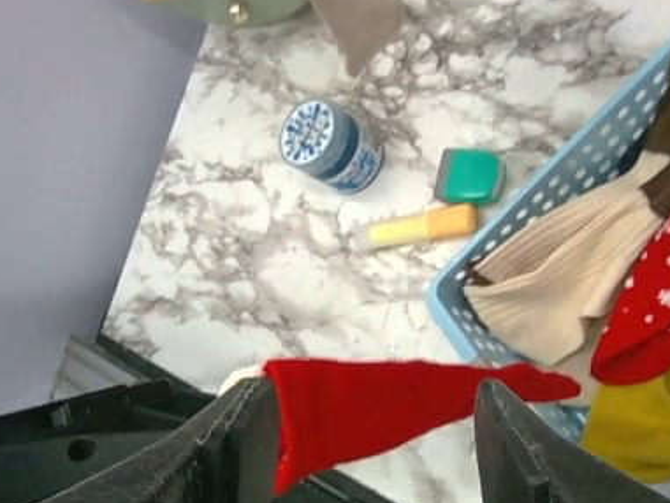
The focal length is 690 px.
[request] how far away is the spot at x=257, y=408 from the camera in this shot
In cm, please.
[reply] 12.8cm
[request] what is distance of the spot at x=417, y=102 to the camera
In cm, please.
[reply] 62.9cm
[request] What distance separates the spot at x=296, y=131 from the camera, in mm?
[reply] 615mm
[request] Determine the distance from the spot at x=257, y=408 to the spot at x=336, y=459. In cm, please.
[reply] 11.1cm
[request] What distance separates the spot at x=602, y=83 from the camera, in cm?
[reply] 51.8cm
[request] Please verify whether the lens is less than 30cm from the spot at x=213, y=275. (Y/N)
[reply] N
